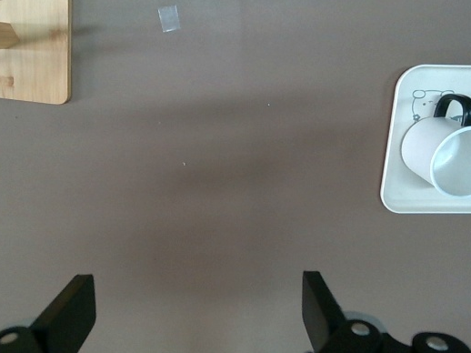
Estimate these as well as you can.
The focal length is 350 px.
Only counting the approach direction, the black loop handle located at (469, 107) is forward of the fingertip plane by 10.5 in.
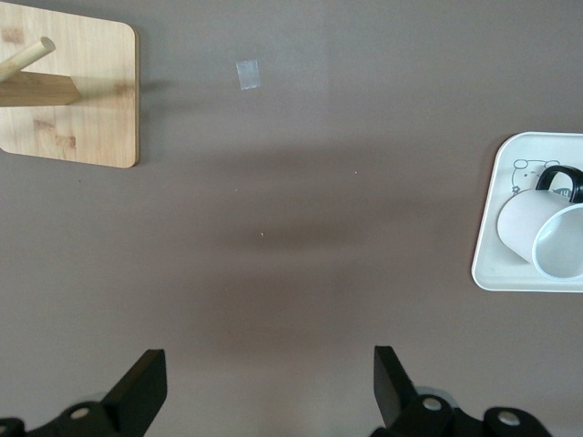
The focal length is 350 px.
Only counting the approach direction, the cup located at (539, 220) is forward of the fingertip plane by 9.2 in.
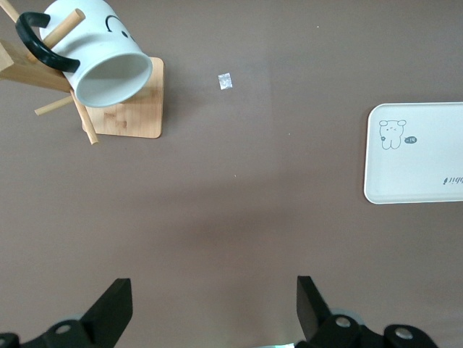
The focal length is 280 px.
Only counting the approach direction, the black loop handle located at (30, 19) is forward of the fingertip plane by 4.1 in.
